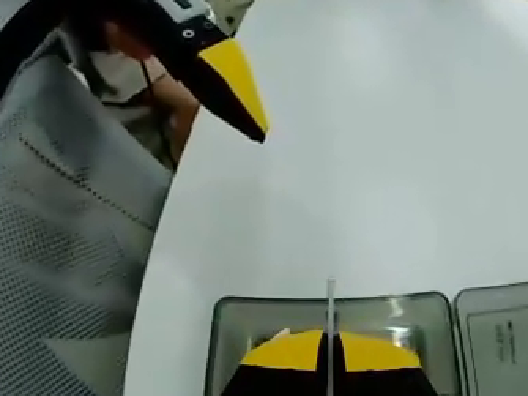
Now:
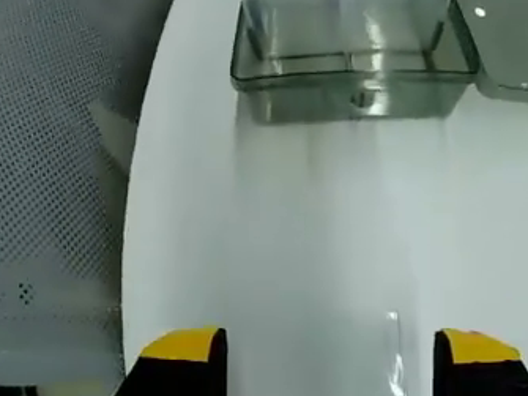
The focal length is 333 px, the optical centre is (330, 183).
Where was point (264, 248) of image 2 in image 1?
out of view
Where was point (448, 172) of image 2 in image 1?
out of view
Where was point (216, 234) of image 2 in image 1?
out of view
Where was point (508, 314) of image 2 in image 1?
out of view
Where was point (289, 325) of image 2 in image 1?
out of view
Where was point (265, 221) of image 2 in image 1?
out of view
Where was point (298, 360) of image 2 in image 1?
out of view
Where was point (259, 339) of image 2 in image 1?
out of view
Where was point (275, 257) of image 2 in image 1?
out of view
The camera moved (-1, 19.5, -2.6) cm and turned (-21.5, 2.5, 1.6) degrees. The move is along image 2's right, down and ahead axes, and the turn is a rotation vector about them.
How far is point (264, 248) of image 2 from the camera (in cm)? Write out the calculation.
Match in image 1: out of view, so can't triangulate
Depth by eye ≈ 16.2 cm
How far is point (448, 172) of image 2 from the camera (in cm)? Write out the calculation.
Match in image 1: out of view, so can't triangulate
Depth by eye ≈ 17.3 cm
